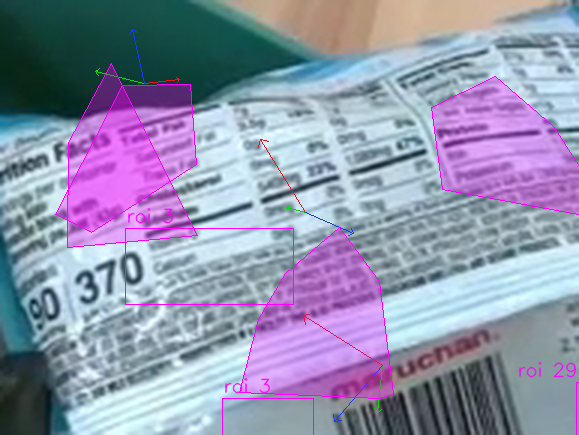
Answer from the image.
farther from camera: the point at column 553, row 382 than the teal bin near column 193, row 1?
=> Nope
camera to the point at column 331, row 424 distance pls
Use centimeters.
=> 15.4 centimeters
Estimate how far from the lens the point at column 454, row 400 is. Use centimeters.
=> 15.8 centimeters
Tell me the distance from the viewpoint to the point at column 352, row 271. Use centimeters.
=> 15.7 centimeters
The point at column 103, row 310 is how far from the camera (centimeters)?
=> 15.5 centimeters
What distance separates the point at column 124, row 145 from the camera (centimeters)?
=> 16.5 centimeters
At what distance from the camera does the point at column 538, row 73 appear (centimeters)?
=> 17.2 centimeters
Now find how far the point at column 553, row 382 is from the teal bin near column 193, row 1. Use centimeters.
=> 10.3 centimeters
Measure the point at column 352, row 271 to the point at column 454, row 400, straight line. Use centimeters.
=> 2.7 centimeters
